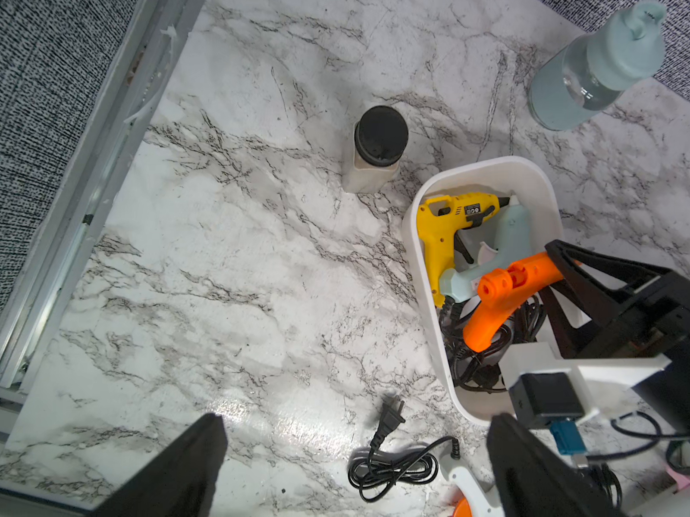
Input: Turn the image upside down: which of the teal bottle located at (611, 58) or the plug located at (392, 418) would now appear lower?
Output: the teal bottle
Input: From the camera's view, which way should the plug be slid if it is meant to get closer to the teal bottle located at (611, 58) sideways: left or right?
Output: right
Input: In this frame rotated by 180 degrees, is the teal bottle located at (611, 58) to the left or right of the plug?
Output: left
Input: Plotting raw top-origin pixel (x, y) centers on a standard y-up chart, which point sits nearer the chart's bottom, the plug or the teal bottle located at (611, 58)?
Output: the teal bottle
